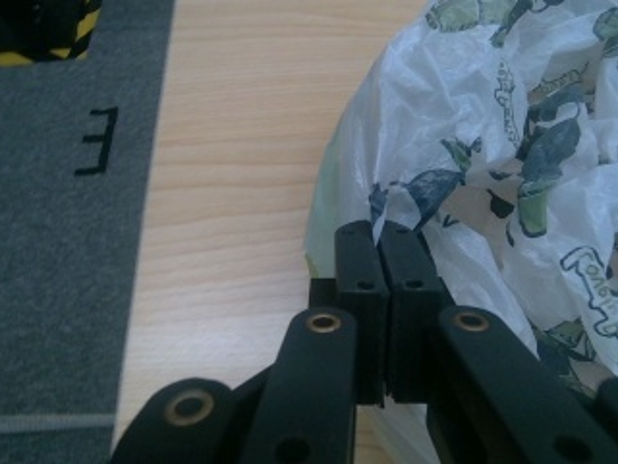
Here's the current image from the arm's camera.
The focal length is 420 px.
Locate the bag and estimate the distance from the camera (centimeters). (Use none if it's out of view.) (x=574, y=165), 13.5 cm
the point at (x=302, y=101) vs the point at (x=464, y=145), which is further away point at (x=302, y=101)
